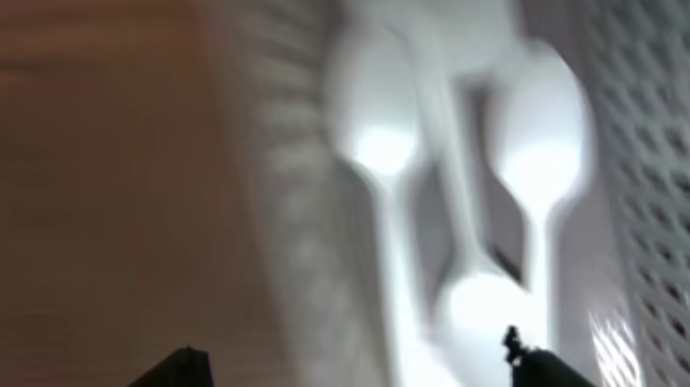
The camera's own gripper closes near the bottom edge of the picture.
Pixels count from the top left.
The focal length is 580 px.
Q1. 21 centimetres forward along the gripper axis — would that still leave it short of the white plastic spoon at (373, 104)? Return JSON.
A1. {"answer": false}

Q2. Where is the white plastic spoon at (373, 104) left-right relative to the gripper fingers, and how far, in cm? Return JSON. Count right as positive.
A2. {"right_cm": 0.7}

